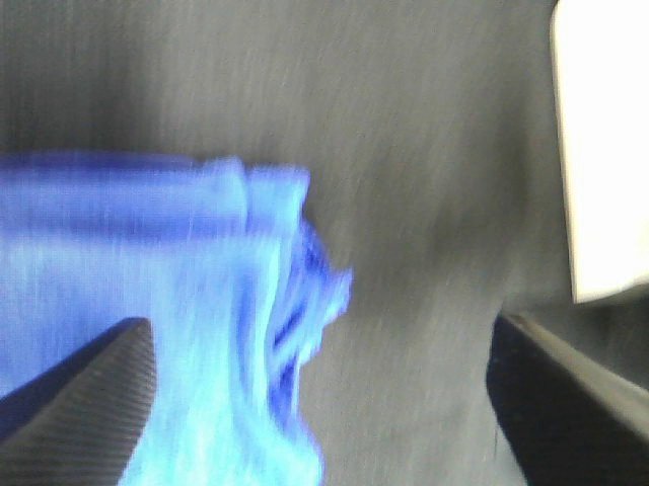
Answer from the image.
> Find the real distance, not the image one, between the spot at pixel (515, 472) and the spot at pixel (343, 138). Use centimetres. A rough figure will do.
I'd say 27cm.
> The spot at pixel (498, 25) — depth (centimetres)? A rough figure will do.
Looks like 30cm.
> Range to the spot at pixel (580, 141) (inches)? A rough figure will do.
About 13in.
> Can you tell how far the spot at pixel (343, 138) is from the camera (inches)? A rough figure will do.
I'd estimate 9in.
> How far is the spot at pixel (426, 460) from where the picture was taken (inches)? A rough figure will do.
It's about 11in away.
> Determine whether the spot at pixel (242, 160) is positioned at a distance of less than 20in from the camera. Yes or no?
Yes
